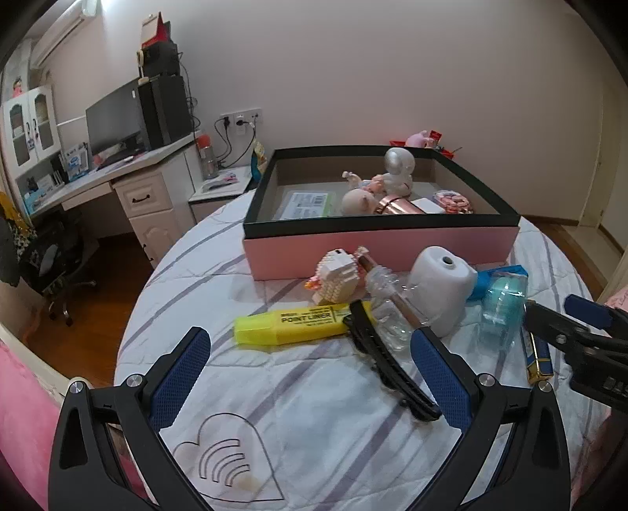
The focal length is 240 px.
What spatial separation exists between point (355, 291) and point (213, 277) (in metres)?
0.13

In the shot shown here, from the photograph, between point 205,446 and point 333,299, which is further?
point 333,299

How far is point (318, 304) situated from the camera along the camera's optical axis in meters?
0.18

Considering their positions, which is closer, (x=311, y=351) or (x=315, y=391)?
(x=315, y=391)

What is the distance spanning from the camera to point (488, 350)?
13.4 cm

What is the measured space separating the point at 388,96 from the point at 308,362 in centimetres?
140.9

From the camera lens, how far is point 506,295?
13.0 centimetres

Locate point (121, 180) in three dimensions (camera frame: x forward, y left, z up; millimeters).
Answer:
(808, 843, 352)

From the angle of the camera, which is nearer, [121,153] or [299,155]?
[299,155]

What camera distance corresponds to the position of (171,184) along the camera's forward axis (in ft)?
2.99

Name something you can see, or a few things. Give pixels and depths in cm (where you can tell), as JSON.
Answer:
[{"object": "block-built toy", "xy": [338, 281], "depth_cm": 16.9}, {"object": "white striped cloth", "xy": [314, 432], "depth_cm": 11.1}, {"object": "black hair clip", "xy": [389, 361], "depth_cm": 13.0}, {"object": "yellow highlighter", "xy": [293, 324], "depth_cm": 16.0}, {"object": "clear bottle", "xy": [387, 310]}, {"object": "teal jar", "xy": [504, 302], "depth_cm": 12.6}]

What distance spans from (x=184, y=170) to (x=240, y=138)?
0.38 meters

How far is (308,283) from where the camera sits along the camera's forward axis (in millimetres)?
176

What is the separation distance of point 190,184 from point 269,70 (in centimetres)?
74.1

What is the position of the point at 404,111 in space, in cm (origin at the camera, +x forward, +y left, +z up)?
(112.0, -54.8, 84.0)

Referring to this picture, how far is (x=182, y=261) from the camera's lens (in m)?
0.24

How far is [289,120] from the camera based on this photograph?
46.32 inches

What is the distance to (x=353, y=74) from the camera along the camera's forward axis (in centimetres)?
100.3
